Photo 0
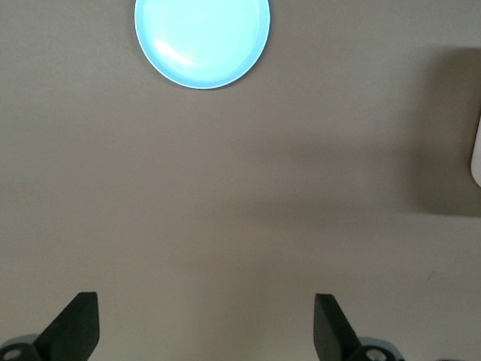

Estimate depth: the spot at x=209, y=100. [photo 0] That's 53.9 cm.
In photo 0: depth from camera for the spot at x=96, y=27 50.6 cm, roughly.
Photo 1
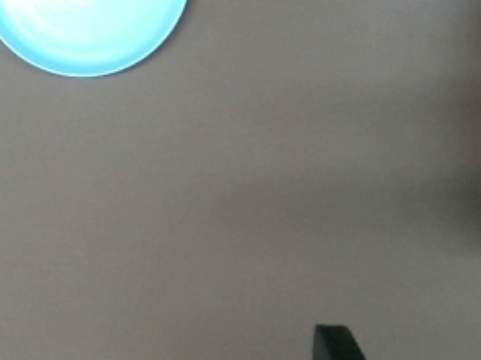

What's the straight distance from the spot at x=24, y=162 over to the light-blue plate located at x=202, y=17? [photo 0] Estimated: 34.6 cm.
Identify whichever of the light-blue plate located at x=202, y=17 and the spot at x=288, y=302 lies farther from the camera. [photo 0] the spot at x=288, y=302
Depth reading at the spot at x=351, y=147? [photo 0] Close to 56.8 cm.
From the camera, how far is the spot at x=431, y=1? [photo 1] That's 60.1 cm.
